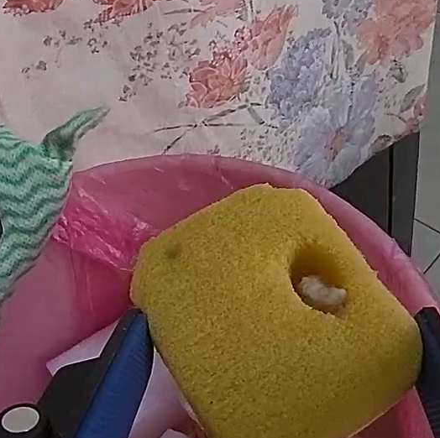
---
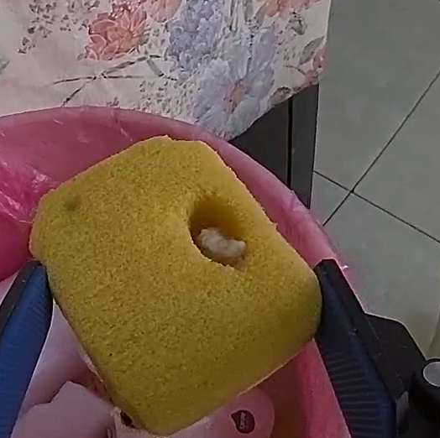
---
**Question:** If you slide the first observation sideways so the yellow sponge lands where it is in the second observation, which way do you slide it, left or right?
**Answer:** Left.

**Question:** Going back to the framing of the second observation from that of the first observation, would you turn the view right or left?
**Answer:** Right.

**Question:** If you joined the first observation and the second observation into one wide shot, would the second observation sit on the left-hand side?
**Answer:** No.

